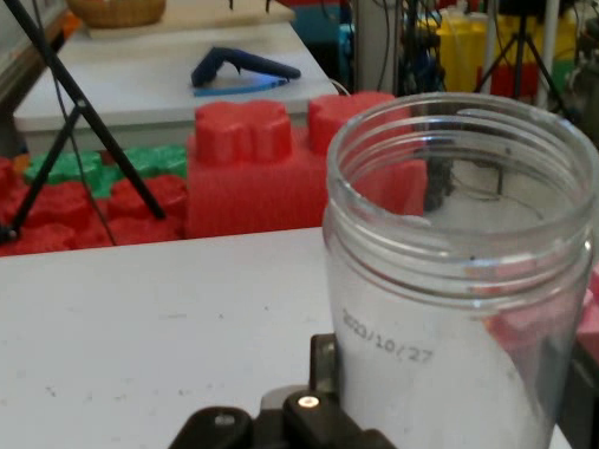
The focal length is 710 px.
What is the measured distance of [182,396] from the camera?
580mm

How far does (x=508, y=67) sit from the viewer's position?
2.915 m

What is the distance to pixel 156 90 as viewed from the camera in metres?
1.433

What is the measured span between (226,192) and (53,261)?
0.701 feet

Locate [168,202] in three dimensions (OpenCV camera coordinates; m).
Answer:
(-0.195, -0.032, 1.068)

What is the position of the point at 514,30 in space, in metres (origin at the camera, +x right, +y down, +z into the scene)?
(0.860, -0.777, 2.893)

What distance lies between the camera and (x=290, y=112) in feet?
4.406

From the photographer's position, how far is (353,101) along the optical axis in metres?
0.944

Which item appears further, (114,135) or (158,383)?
(114,135)

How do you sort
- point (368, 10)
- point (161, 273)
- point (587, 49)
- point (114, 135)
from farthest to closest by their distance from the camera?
point (587, 49)
point (368, 10)
point (114, 135)
point (161, 273)

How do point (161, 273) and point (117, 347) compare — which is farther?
point (161, 273)

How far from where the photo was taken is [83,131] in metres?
1.313

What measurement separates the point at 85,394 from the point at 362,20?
168.7 cm

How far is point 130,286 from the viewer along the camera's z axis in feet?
2.438

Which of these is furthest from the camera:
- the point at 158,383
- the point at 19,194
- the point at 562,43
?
the point at 562,43

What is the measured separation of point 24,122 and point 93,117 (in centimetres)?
42.4

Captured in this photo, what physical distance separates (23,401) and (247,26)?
63.21 inches

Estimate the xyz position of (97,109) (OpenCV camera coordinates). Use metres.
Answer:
(-0.370, -0.211, 1.331)

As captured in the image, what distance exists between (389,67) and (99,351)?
5.358 feet

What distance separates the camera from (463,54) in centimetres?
299.8

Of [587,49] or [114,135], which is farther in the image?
[587,49]

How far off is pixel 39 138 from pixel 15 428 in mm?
837

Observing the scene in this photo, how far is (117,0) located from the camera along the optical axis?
1.876 meters
